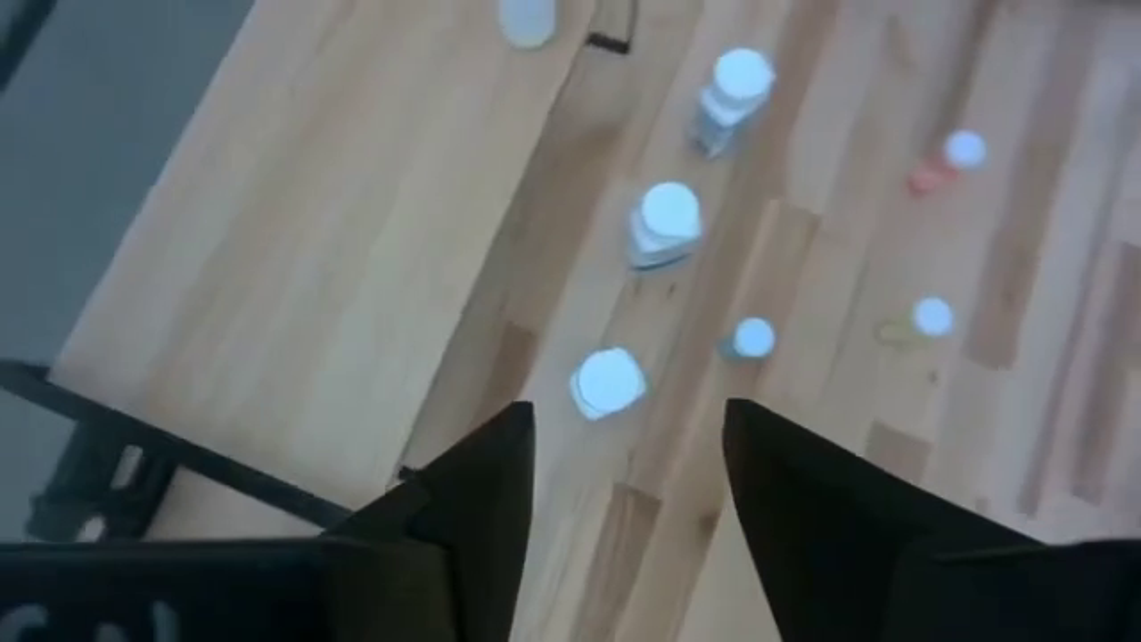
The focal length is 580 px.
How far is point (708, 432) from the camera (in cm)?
44.8
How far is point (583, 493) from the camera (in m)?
0.44
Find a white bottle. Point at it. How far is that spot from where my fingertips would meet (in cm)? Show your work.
Where the fingertips would meet: at (629, 428), depth ≈ 11.0 cm
White bottle: at (608, 380), depth ≈ 37.2 cm
Ahead = object depth − fingertip depth = 37.2 − 11.0 = 26.2 cm
Right of the fingertips ≈ 1.1 cm
Down from the fingertips ≈ 1.5 cm
Total distance = √(ahead² + right² + down²) = √(26.2² + 1.1² + 1.5²) = 26.3 cm
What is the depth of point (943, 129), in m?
0.49
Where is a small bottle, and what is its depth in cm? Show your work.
Location: (731, 98)
Edges: (704, 150), (756, 53)
Apparent size = √((756 − 704)² + (150 − 53)²) = 110 px
True size ≈ 8.2 cm
Distance = focal length × true size ÷ apparent size = 580 × 8.2 ÷ 110 = 43.2 cm
